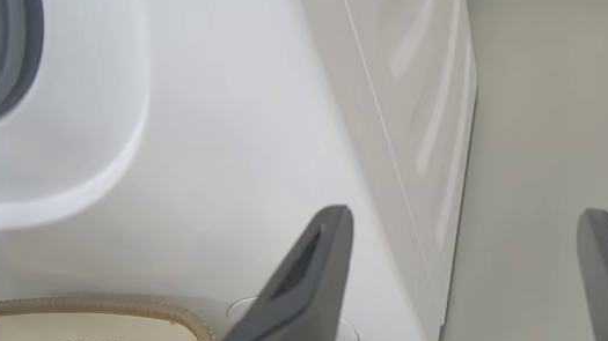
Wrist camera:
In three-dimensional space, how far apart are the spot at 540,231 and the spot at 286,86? Around 36.2 cm, point to point.
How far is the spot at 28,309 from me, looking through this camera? 52.2 cm, roughly.
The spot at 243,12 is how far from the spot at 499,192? Just about 41.5 cm.
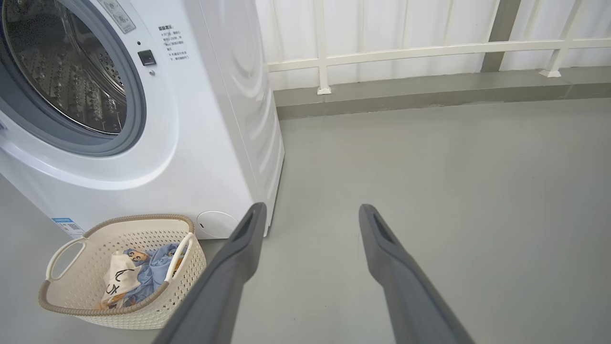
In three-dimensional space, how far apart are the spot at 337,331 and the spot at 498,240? Around 41.2 cm, point to point.
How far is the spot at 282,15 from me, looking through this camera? 103.8 cm, roughly.
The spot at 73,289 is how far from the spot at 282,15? Just about 115.8 cm.
